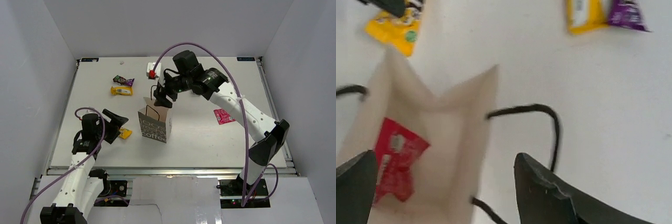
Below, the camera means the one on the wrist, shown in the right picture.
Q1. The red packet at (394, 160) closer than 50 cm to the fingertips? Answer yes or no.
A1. yes

